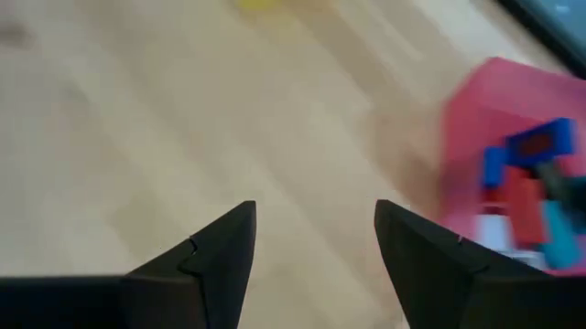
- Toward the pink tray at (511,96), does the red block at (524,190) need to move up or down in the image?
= up
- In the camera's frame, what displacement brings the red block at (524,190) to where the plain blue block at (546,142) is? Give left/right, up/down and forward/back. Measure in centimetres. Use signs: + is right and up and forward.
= 1.7, 4.8, -0.6
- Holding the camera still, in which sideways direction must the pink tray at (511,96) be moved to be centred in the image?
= left
